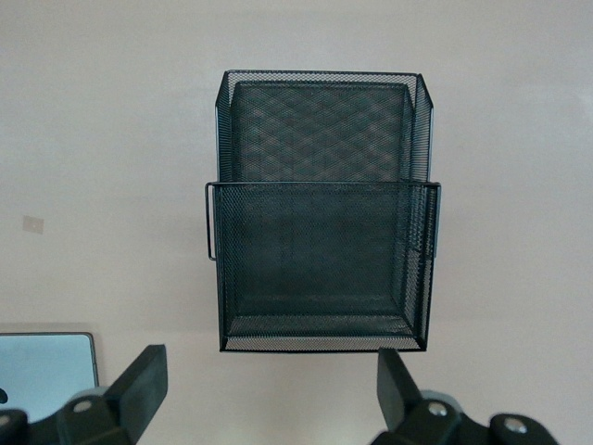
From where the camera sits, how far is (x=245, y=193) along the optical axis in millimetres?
421

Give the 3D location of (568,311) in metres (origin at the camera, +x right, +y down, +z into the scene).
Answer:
(0.442, 0.143, 0.582)

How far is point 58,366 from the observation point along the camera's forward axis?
577 millimetres

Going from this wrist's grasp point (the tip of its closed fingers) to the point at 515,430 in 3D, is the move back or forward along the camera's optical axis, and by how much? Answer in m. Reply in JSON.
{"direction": "back", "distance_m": 0.071}

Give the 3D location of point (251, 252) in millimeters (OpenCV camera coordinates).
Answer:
(-73, 44, 552)

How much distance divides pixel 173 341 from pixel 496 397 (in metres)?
0.552

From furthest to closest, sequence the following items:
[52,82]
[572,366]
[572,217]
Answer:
1. [572,366]
2. [572,217]
3. [52,82]

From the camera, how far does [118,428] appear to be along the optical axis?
91 millimetres

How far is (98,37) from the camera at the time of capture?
496 mm

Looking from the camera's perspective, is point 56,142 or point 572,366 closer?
point 56,142

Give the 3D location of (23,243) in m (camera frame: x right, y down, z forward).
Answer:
(-0.423, 0.030, 0.545)

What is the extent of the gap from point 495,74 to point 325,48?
0.816 ft

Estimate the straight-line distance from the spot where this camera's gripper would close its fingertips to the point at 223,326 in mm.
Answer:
288

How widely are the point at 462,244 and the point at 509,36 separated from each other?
306 millimetres

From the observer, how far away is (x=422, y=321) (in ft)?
1.430

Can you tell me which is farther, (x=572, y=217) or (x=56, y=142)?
(x=572, y=217)

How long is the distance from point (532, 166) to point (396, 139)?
8.47 inches

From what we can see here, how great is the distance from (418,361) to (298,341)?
0.266 metres

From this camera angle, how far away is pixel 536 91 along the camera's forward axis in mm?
520

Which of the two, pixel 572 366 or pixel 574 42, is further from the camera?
pixel 572 366

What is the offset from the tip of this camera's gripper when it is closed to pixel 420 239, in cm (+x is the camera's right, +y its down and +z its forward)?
(15.7, -4.1, 26.8)

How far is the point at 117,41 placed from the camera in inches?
19.58

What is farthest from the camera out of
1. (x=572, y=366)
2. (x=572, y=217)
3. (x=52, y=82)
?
(x=572, y=366)

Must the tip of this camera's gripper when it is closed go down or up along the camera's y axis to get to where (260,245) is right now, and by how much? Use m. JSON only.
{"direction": "up", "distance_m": 0.027}

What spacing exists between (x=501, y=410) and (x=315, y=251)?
0.431 meters

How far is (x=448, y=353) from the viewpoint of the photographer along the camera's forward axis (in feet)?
1.943

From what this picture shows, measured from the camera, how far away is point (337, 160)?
1.742ft
